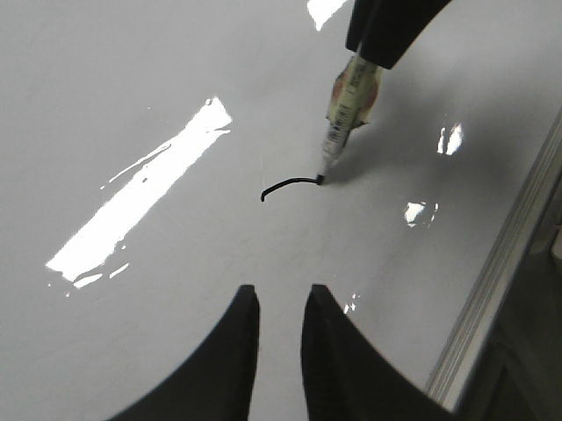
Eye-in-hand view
Input: How far from the camera would you say pixel (392, 310) is?
A: 2.5 cm B: 12.0 cm C: 26.3 cm D: 5.5 cm
Output: C
Input: I'd like to know the distance between pixel (97, 318) and pixel (426, 77).
A: 29.1 cm B: 18.7 cm C: 45.3 cm
Output: A
Input: closest to cam between pixel (192, 60) and pixel (194, 331)?
A: pixel (194, 331) B: pixel (192, 60)
Output: A
Input: How far from the camera would you say pixel (426, 77) is?
A: 34.7 cm B: 76.0 cm C: 51.4 cm
Output: A
Input: Depth estimate for pixel (410, 138), please.
A: 52.5 cm B: 86.4 cm C: 32.0 cm
Output: C
Input: Compute the depth of pixel (166, 152) in camera coordinates.
A: 56.2 cm B: 29.3 cm
Output: B
Input: Tell me the distance from the viewpoint to pixel (97, 318).
A: 24.3 cm B: 48.2 cm
Output: A
